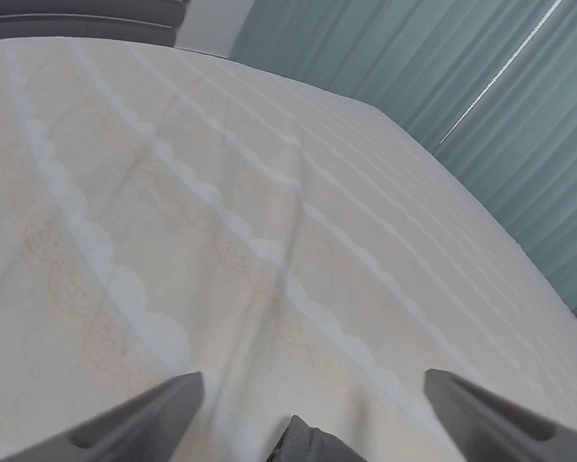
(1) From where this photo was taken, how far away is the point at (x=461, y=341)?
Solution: 19.5 cm
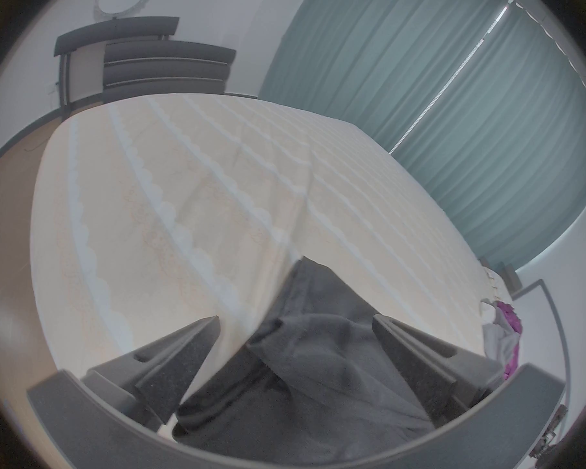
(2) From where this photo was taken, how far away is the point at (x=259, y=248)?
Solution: 15.2 cm
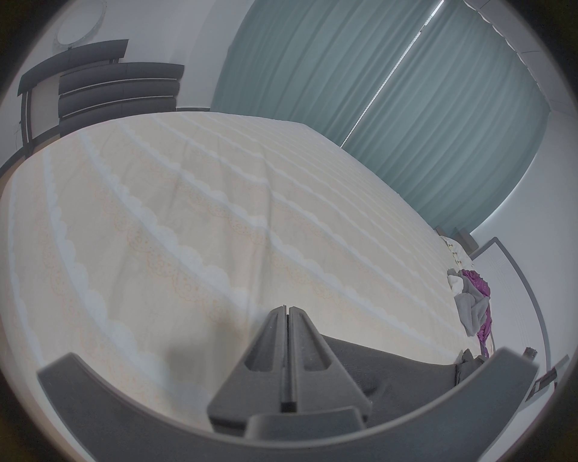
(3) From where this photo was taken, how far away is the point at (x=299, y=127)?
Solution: 85.1 cm
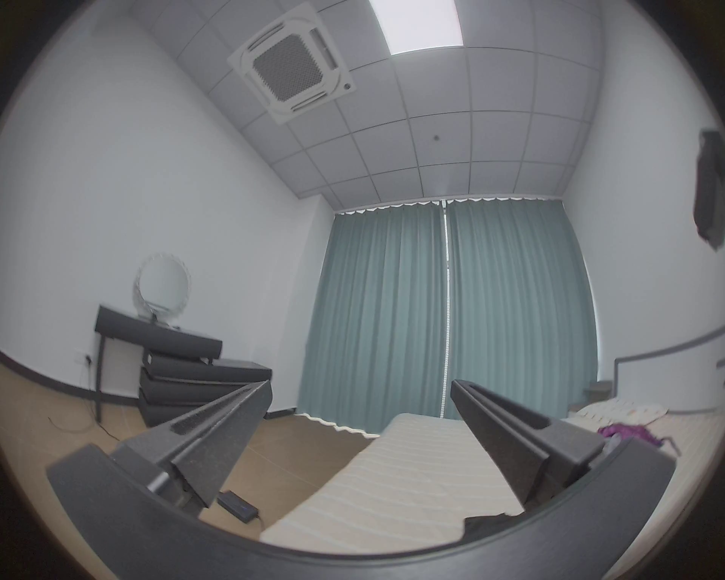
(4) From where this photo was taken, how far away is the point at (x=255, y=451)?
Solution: 106.4 cm
